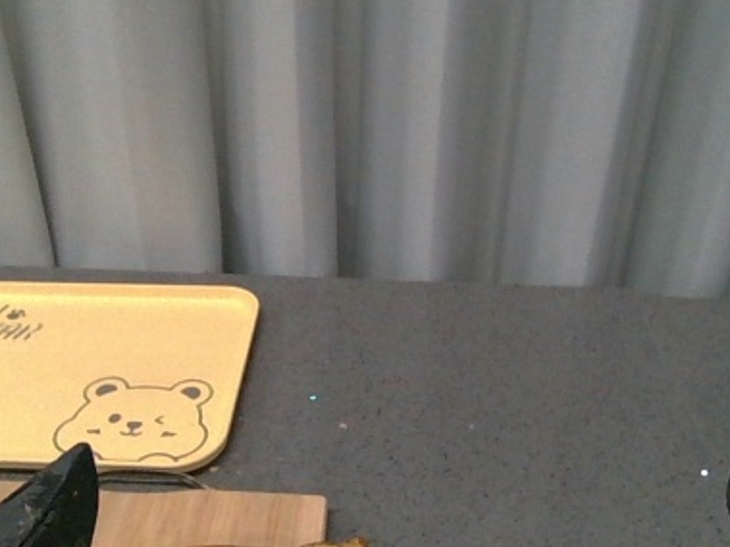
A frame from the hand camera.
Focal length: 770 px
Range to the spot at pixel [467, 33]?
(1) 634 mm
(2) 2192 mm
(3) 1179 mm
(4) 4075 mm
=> 1
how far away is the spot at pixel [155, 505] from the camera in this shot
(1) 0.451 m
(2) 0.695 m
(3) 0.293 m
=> 1
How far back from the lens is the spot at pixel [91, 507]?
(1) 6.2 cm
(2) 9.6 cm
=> 2
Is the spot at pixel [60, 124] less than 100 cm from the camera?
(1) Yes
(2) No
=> 1
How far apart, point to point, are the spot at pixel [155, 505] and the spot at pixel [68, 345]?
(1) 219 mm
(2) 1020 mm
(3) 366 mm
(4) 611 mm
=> 1
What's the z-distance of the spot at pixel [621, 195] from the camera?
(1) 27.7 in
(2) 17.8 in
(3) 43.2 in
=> 1
